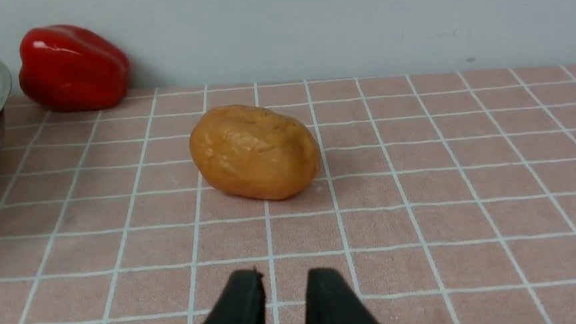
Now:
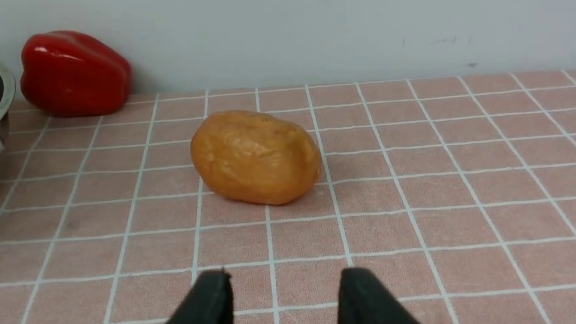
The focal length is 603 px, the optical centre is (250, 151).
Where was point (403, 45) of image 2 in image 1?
[401, 39]
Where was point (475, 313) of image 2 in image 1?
[473, 308]
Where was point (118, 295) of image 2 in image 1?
[117, 290]
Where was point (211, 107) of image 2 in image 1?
[210, 102]
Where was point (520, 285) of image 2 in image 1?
[518, 280]
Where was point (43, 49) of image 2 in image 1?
[41, 43]
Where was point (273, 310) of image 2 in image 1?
[272, 305]
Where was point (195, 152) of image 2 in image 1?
[194, 147]
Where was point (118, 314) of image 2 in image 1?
[117, 309]
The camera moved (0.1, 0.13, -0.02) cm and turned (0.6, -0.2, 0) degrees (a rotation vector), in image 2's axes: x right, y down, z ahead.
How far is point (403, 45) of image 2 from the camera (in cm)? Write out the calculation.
In image 1: (401, 39)
Lens distortion: small
With the camera's turn undone = (401, 39) rotated by (-0.6, 0.2, 0) degrees = (403, 45)
Disparity in x = 403 - 403 = 0 px, too small to triangulate
Estimated depth ≈ 53.9 cm
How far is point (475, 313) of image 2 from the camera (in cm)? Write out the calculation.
In image 1: (473, 308)
Lens distortion: small
With the camera's turn undone = (473, 308) rotated by (-0.6, 0.2, 0) degrees = (476, 315)
Disparity in y = 315 - 313 = 2 px, too small to triangulate
Estimated depth ≈ 31.5 cm
